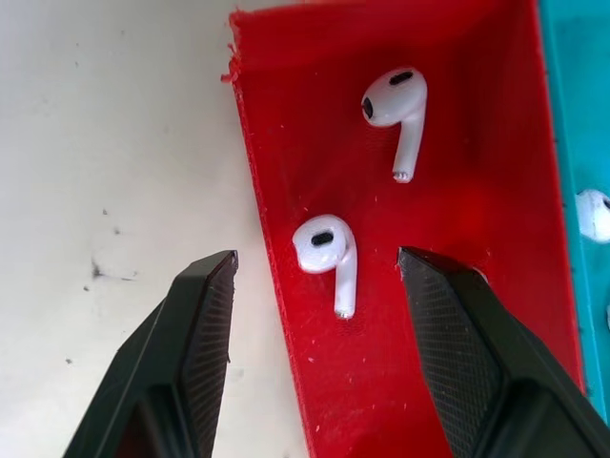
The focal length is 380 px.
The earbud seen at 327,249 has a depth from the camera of 120 mm.
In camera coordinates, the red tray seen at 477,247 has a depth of 143 mm.
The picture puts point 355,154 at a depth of 135 mm.
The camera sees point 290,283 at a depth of 135 mm.
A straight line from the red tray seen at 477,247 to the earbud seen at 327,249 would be 63 mm long.
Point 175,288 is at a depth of 76 mm.
